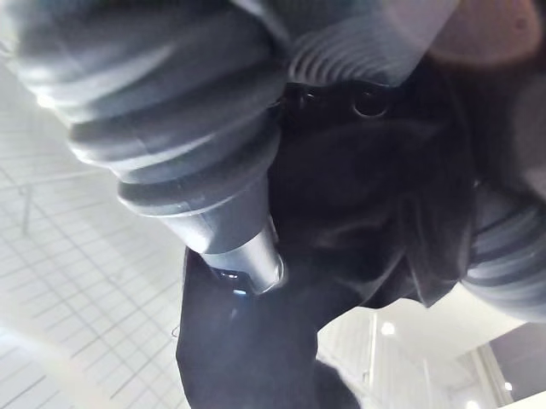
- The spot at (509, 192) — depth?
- 6.6 centimeters.
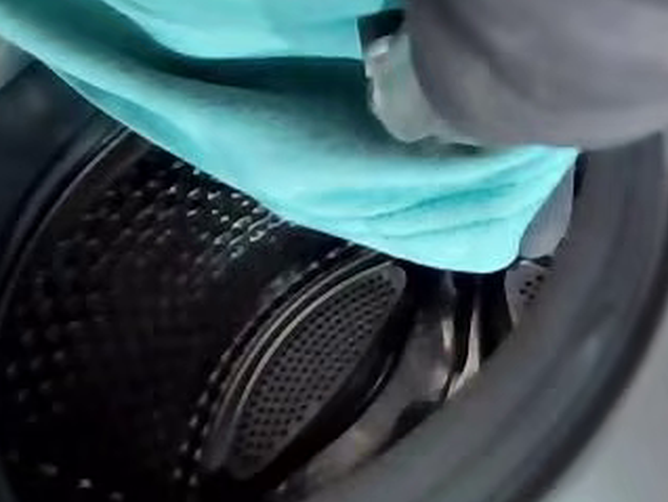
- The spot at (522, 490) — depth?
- 10.2 centimeters.
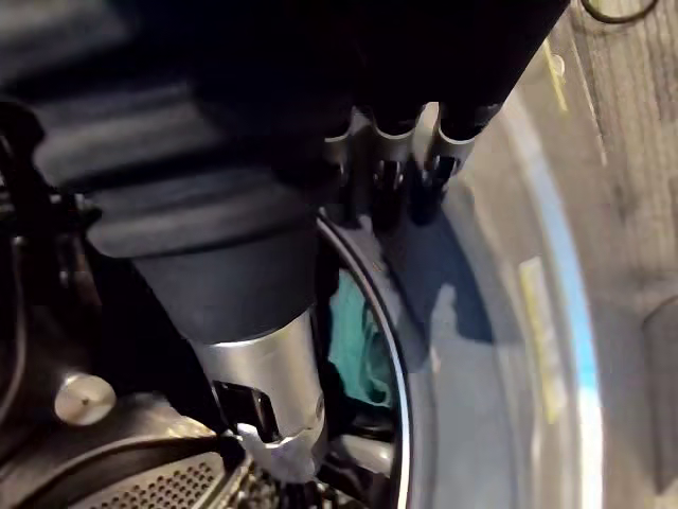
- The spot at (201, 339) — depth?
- 6.6 centimeters.
